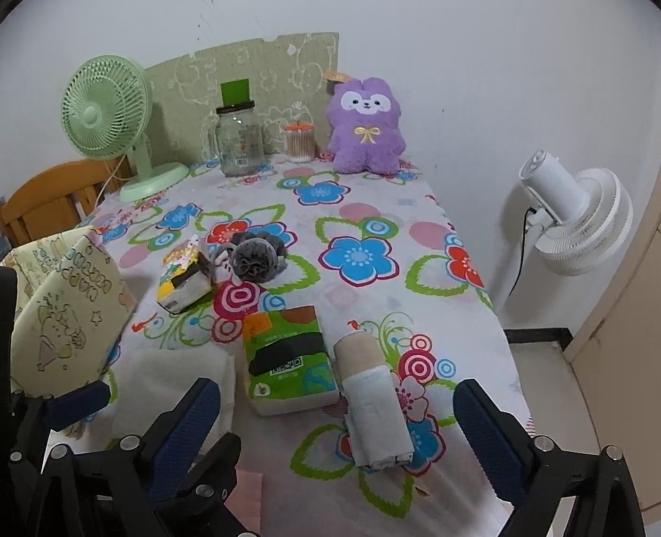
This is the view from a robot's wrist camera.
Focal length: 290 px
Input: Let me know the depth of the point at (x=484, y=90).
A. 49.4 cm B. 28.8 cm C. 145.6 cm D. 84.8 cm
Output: A
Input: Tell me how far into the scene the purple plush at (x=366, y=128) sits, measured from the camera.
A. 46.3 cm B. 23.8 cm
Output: A
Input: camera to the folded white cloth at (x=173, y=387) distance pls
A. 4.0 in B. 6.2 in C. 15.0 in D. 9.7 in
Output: B
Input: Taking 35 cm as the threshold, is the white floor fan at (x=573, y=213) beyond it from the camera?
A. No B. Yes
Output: B
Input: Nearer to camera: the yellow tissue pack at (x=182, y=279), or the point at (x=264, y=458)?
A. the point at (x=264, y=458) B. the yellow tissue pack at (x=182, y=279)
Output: A
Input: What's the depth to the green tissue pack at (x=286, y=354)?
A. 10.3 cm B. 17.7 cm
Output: B
